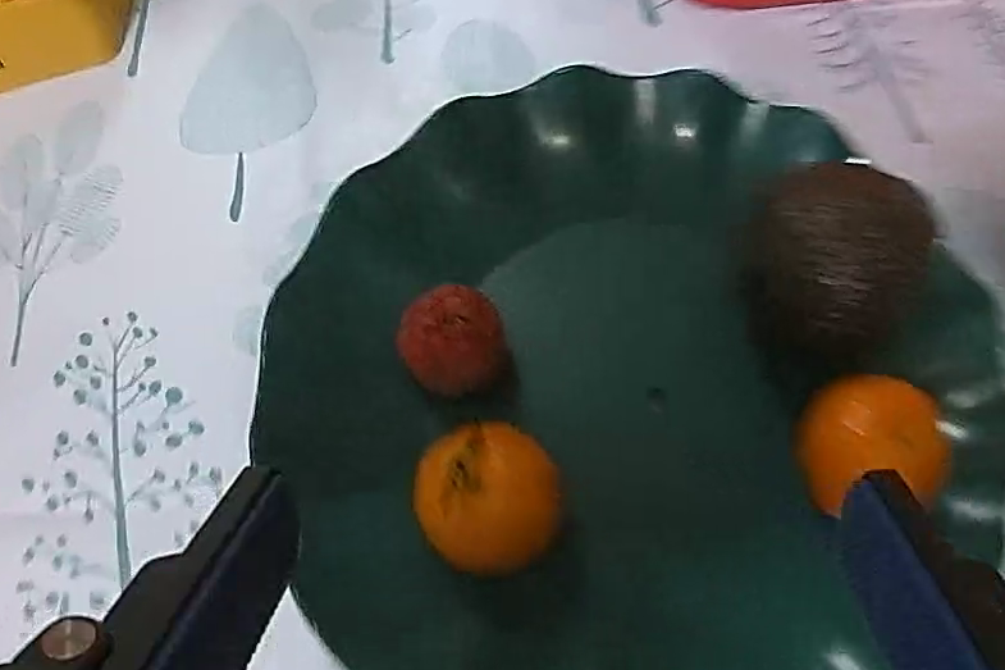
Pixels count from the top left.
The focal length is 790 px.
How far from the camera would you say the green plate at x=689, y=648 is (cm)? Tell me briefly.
The distance between the lens and the green plate at x=689, y=648 is 20.9 centimeters.

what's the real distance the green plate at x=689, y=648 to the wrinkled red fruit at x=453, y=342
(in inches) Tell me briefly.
The green plate at x=689, y=648 and the wrinkled red fruit at x=453, y=342 are 4.5 inches apart.

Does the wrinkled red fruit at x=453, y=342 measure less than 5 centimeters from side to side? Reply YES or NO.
YES

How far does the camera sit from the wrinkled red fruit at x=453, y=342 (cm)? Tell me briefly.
From the viewpoint of this photo, the wrinkled red fruit at x=453, y=342 is 22.6 centimeters away.

